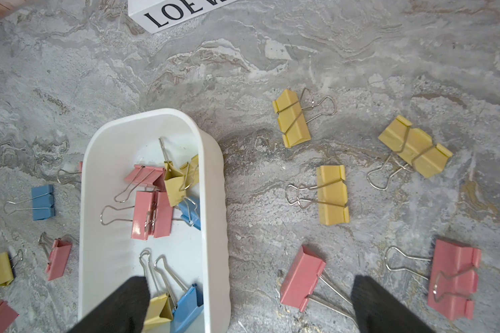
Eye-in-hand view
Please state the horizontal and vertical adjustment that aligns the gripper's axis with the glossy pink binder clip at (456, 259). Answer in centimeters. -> Move the gripper 15.4 centimeters right and 5.1 centimeters down.
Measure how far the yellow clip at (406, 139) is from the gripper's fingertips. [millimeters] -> 173 millimeters away.
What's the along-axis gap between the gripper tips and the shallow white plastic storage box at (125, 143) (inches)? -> 7.8 inches.
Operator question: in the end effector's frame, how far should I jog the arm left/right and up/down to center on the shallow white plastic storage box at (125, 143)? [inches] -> Shift 6.4 inches left and 0.9 inches down.
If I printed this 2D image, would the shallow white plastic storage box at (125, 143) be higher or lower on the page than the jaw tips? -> In the 2D image, the shallow white plastic storage box at (125, 143) appears higher than the jaw tips.
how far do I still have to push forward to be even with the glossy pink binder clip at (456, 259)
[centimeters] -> About 5.9 centimeters, forward only.
